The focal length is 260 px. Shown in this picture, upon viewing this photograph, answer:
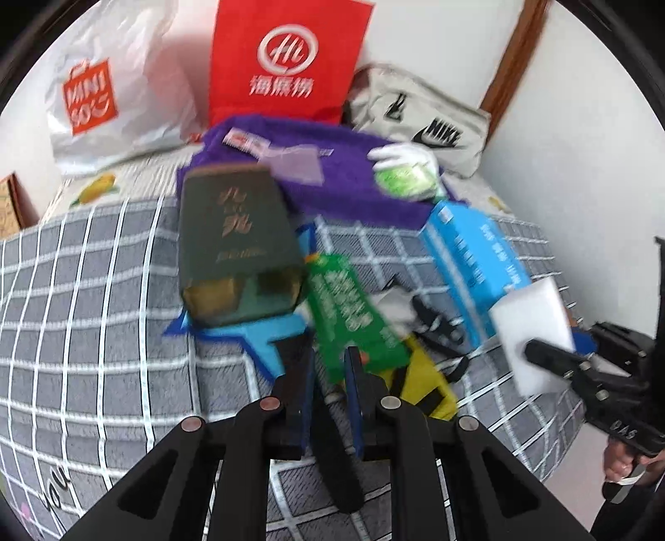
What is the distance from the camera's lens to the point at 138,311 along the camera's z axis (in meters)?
0.155

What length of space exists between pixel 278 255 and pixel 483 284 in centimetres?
18.1

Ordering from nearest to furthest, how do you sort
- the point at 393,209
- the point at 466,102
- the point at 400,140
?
the point at 393,209
the point at 400,140
the point at 466,102

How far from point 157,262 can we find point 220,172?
0.297ft

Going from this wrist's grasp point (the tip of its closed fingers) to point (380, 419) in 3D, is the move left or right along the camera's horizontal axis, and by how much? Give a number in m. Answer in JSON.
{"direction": "right", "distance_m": 0.017}

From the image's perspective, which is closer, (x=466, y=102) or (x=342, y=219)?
(x=342, y=219)

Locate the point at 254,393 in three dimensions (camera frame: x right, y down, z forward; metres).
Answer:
(-0.049, 0.068, 0.153)

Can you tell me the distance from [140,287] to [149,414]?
3.89 inches

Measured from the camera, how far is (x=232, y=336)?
0.175m

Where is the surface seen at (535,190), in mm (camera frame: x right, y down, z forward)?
(562, -267, 481)

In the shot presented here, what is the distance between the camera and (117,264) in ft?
0.552

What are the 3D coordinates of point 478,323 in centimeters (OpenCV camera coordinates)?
(14.3, 3.3, 21.2)

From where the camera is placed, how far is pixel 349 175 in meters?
0.328

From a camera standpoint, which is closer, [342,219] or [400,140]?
[342,219]

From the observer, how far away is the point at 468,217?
0.245m

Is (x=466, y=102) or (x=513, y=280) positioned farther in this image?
(x=466, y=102)

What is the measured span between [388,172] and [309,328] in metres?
0.241

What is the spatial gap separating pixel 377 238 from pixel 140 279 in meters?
0.234

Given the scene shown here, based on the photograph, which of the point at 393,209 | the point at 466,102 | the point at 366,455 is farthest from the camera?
the point at 466,102

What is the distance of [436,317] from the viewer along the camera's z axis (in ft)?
0.751

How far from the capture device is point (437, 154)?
42.1 centimetres

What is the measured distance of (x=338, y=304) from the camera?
0.182 meters

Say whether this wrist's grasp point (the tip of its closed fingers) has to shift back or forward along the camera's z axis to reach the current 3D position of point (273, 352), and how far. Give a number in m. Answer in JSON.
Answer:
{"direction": "forward", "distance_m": 0.044}

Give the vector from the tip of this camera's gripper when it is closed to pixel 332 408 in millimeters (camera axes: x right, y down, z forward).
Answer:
(3, 45, 28)

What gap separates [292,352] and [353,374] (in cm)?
8.9

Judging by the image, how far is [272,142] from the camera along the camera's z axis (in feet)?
1.113

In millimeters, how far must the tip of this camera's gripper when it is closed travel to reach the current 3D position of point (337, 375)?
20
